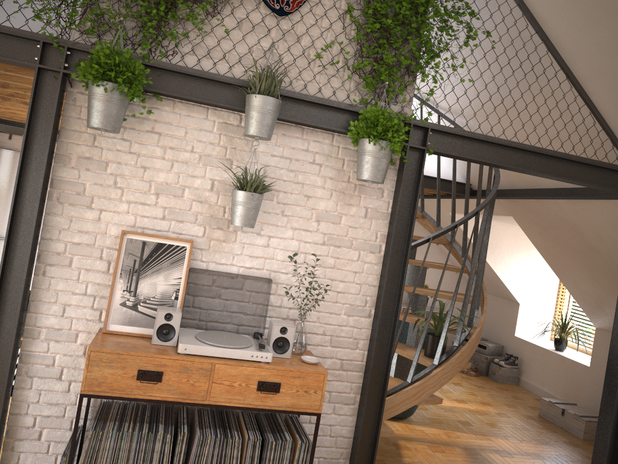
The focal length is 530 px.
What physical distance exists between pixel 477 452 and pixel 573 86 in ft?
10.4

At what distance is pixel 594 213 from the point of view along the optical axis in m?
4.74

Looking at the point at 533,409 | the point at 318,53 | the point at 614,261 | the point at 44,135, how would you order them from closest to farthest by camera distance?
the point at 44,135, the point at 318,53, the point at 614,261, the point at 533,409

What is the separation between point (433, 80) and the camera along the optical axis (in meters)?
3.45

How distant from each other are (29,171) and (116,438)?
1.51 meters

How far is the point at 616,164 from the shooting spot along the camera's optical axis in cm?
407

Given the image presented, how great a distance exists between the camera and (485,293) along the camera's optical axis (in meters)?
4.59

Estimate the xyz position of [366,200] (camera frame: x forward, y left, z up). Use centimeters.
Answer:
(348, -37, 5)

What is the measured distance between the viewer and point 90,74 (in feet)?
9.11

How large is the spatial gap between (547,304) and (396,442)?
4260mm

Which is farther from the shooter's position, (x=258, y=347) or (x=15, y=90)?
(x=15, y=90)

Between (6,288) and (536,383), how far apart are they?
6.56 meters

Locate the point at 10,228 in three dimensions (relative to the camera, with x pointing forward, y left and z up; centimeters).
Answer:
(293, 163, -11)

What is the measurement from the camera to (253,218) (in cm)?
307

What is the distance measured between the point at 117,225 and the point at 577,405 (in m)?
5.54

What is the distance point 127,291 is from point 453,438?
136 inches

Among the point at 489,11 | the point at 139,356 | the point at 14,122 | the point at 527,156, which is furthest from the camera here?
the point at 14,122

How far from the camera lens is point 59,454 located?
3.07 metres

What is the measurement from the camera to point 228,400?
2.84m

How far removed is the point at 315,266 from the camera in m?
3.41

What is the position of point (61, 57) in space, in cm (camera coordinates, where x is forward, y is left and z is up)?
(299, 138, 85)

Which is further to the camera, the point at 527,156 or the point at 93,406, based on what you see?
the point at 527,156
